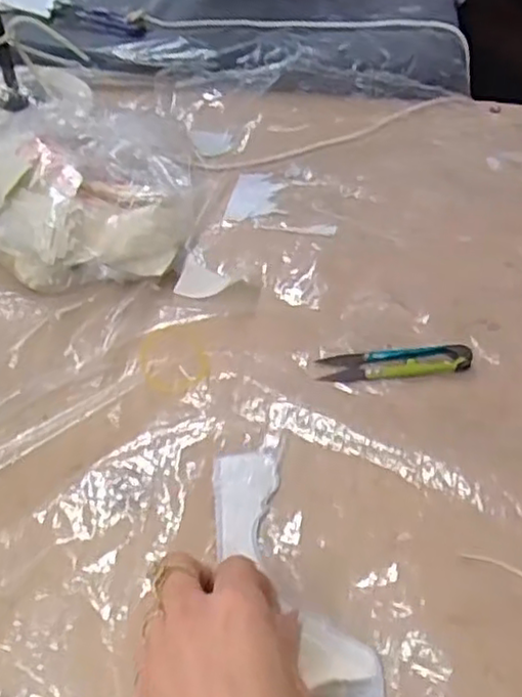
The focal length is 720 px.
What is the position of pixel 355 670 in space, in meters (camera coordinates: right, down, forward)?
(0.044, 0.148, 0.337)

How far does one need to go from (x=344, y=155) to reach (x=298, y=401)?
264 mm

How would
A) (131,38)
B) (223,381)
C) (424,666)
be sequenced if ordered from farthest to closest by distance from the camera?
(131,38)
(223,381)
(424,666)

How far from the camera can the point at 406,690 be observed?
0.332 metres

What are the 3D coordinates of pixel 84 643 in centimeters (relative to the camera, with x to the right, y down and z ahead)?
(-8.4, 14.0, 35.0)

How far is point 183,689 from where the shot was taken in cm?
27.9

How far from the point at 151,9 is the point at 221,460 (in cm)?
51.5

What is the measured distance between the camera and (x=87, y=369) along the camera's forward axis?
44.7cm

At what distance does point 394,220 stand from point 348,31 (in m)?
0.249

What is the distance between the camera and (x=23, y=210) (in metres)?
0.480

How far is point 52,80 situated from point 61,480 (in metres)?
0.397

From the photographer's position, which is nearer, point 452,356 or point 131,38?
point 452,356

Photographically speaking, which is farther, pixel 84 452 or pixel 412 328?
pixel 412 328

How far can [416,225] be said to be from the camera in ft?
1.793

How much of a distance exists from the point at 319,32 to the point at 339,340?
36.6 centimetres

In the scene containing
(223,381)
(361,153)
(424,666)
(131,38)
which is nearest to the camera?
(424,666)

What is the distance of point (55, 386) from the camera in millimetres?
441

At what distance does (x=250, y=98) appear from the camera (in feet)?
1.915

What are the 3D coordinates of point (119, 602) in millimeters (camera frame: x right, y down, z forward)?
(-70, 125, 360)

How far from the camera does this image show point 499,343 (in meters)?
0.466

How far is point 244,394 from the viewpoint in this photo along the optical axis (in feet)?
1.442

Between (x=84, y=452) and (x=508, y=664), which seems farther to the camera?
(x=84, y=452)

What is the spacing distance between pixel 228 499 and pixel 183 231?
8.33 inches
